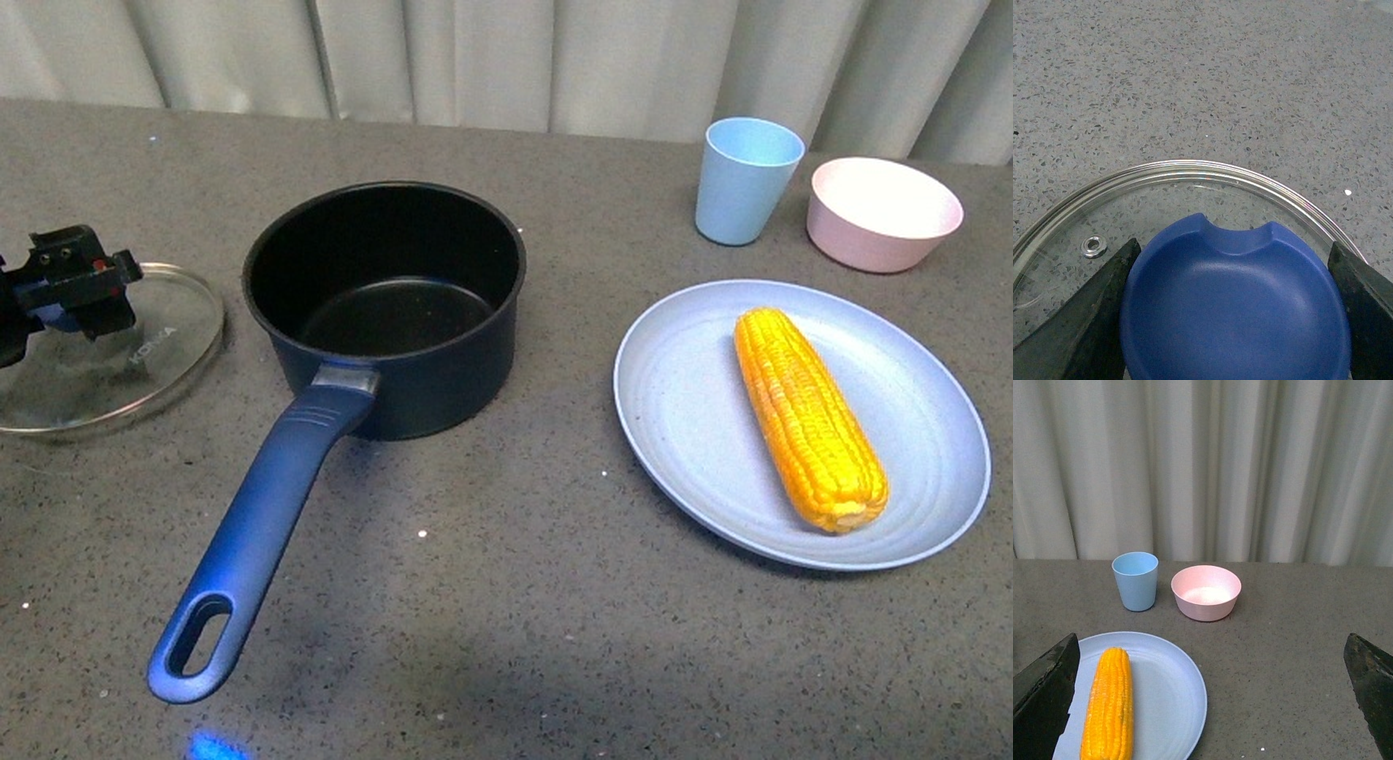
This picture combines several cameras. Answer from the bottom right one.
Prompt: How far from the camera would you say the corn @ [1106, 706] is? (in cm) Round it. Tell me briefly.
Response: About 34 centimeters from the camera.

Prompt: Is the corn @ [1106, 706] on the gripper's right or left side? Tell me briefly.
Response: The corn @ [1106, 706]? left.

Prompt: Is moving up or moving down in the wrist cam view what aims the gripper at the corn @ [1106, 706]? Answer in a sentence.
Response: Go down.

